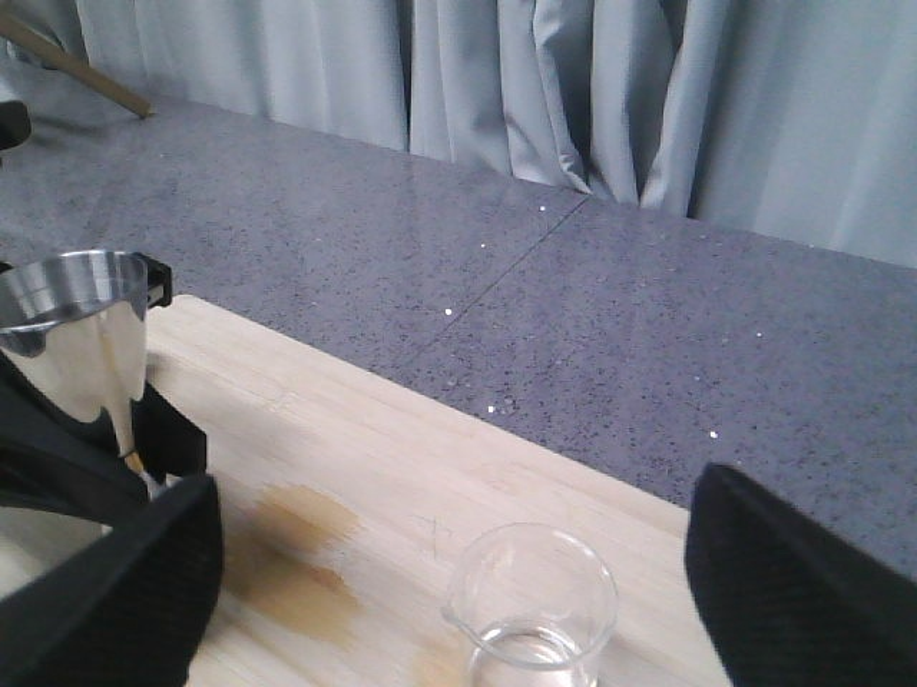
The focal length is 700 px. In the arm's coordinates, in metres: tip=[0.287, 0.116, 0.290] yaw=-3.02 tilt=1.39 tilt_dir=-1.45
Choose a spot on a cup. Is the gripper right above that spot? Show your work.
Cup: pixel (533, 594)
Spot straight below the gripper: below the picture
Offset right in the picture ≈ 0.021 m
Offset up in the picture ≈ 0.071 m
Picture right, in the arm's axes = (cos(yaw), sin(yaw)) = (cos(-3.02), sin(-3.02)) = (-0.993, -0.121)
Picture up, in the arm's axes = (-sin(yaw), cos(yaw)) = (0.121, -0.993)
Move = offset right × picture right + offset up × picture up = 0.021 × (-0.993, -0.121) + 0.071 × (0.121, -0.993) = (-0.012, -0.073) m
New position = tip + move = (0.287, 0.116) + (-0.012, -0.073) = (0.275, 0.043) m
Distance to move = √((-0.012)² + (-0.073)²) = 0.074 m
Lined up (within 0.02 m)? 0.074 ≥ 0.02, so no
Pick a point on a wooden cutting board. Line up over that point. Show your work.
Wooden cutting board: pixel (358, 483)
Spot straight below the gripper: below the picture
Offset right in the picture ≈ -0.050 m
Offset up in the picture ≈ 0.159 m
Picture right, in the arm's axes = (cos(yaw), sin(yaw)) = (cos(-3.02), sin(-3.02)) = (-0.993, -0.121)
Picture up, in the arm's axes = (-sin(yaw), cos(yaw)) = (0.121, -0.993)
Move = offset right × picture right + offset up × picture up = -0.050 × (-0.993, -0.121) + 0.159 × (0.121, -0.993) = (0.069, -0.152) m
New position = tip + move = (0.287, 0.116) + (0.069, -0.152) = (0.356, -0.036) m
Distance to move = √(0.069² + (-0.152)²) = 0.167 m
Lined up already (within 0.02 m)? 0.167 ≥ 0.02, so no
